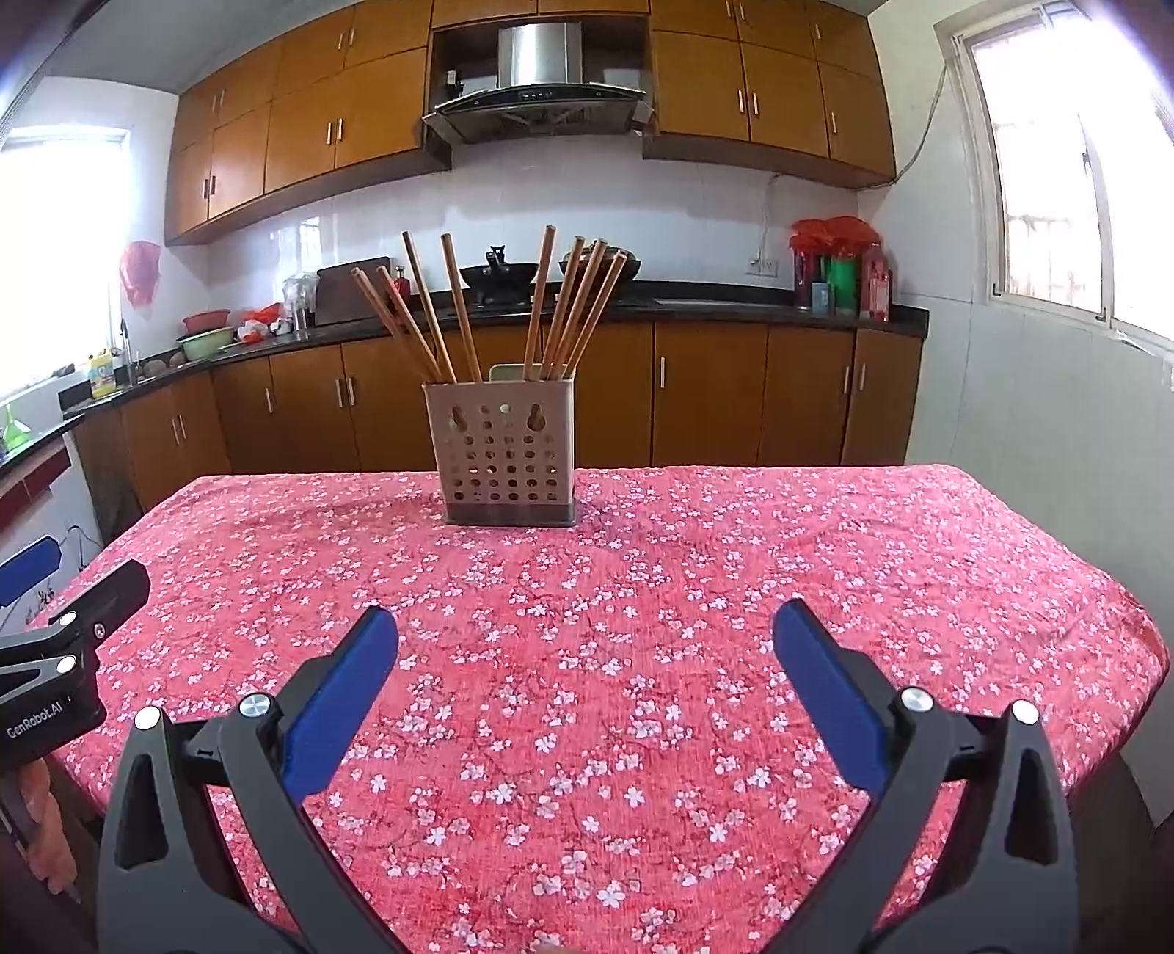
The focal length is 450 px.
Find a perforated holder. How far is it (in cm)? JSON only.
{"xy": [503, 435], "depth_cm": 39.5}
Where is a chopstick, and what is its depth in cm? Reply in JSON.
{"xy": [462, 316], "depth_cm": 33.8}
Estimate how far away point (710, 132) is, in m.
1.332
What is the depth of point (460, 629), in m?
0.295
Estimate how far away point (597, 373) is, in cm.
153.2
